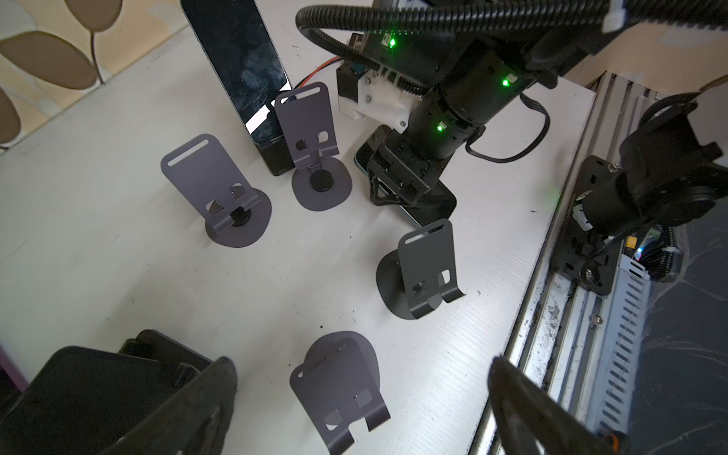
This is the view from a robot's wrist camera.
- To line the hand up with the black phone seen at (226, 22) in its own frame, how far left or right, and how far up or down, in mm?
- Left 143 millimetres / up 146 millimetres
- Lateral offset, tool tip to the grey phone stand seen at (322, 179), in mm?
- Left 57 millimetres
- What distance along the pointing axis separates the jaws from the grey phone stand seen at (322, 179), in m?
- 0.286 metres
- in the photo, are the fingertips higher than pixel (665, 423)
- Yes
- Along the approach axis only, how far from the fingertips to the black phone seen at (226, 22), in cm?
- 26.4 centimetres
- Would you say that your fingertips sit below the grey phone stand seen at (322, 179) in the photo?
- Yes
